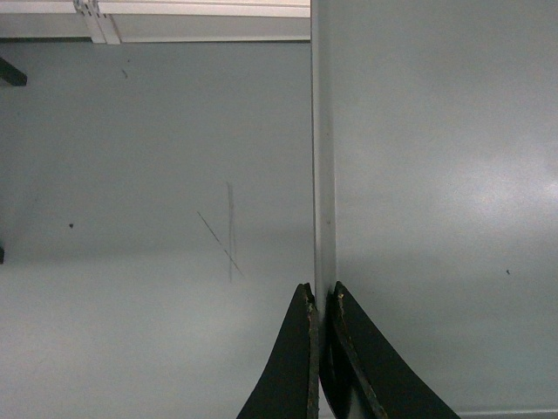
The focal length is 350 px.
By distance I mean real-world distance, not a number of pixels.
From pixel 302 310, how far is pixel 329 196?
0.150 feet

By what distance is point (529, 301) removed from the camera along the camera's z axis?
113 millimetres

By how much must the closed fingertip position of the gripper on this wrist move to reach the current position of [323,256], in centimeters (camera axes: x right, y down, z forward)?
(0.2, -1.1, 0.6)

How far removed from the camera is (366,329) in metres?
0.078

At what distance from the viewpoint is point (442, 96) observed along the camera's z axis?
11.6 centimetres

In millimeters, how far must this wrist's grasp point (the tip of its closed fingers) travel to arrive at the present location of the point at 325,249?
15

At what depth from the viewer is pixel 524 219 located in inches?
4.43

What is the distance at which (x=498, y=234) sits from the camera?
0.107 m

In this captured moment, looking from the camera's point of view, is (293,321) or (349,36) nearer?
(293,321)

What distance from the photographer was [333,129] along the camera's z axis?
0.409 ft

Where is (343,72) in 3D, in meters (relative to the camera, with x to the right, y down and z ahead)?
(0.020, -0.052, 0.126)

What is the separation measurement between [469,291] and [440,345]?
0.020 meters

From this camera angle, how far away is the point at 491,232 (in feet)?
0.348

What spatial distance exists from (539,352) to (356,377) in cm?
8.1

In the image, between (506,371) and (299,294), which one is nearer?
(299,294)

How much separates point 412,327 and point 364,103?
7.6 cm

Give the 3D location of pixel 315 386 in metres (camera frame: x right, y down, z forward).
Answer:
(0.005, 0.031, 0.065)

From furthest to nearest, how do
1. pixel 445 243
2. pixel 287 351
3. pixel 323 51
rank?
pixel 323 51, pixel 445 243, pixel 287 351

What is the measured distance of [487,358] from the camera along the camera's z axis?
0.111 meters

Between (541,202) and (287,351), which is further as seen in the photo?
(541,202)

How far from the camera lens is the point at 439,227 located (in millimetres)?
105

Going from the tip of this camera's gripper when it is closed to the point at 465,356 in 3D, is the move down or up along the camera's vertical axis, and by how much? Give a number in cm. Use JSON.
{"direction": "down", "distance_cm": 2.2}

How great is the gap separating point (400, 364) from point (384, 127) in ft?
0.251

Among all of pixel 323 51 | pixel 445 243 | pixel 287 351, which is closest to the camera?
pixel 287 351

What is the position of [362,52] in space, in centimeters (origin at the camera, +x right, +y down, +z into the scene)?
(2.7, -5.8, 12.5)

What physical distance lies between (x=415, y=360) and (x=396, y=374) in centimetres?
4.7

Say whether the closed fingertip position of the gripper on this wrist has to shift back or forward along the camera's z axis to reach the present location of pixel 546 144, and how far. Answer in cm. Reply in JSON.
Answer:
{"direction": "forward", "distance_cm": 2.6}
